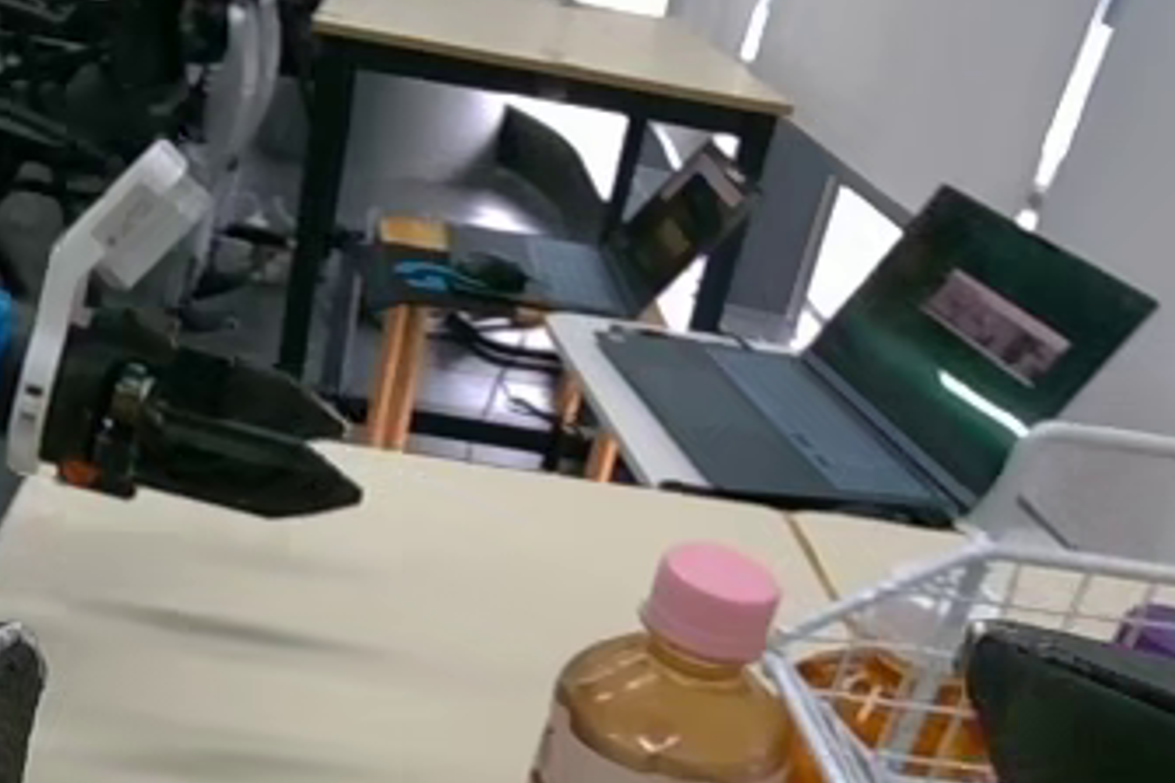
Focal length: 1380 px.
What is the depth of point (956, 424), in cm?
118.9
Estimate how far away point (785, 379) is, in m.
1.357
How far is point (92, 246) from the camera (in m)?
0.469
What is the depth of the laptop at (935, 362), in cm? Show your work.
Real span ≈ 39.2 cm
Endpoints: (699, 466), (1121, 281)
Apparent span = √((1121 − 699)² + (466 − 281)²) = 461 px
Depth = focal length × real span ÷ apparent span = 1380 × 39.2 ÷ 461 = 117.3 cm
